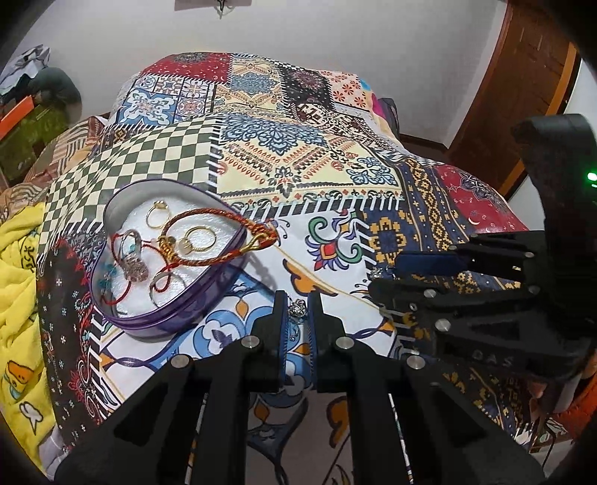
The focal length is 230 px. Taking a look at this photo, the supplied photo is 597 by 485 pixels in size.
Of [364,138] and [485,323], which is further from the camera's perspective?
[364,138]

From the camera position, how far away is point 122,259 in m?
0.104

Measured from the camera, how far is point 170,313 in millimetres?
93

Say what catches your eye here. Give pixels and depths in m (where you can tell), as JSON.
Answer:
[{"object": "yellow cloth", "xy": [19, 280]}, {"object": "purple heart-shaped tin", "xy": [175, 317], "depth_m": 0.101}, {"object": "wooden door", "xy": [522, 93]}, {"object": "red cord bracelet", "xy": [224, 239]}, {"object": "small silver earring", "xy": [297, 309], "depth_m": 0.136}]

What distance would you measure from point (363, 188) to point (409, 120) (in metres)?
1.824

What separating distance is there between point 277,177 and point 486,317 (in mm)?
169

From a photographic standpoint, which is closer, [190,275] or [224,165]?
[190,275]

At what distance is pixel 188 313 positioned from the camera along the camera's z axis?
11.0 centimetres

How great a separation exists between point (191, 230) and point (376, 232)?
14.0 cm

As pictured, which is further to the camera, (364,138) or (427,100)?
(427,100)

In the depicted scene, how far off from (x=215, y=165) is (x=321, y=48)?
1340 mm

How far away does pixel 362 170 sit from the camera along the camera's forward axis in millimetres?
209

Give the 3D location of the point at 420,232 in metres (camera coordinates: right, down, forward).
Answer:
(0.115, -0.008, 0.198)

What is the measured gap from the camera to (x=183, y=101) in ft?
1.275

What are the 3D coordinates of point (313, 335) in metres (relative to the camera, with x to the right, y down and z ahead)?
(0.006, 0.038, 0.086)

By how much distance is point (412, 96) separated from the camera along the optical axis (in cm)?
132.5

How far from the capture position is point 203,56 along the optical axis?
441 mm

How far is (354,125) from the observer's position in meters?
0.516
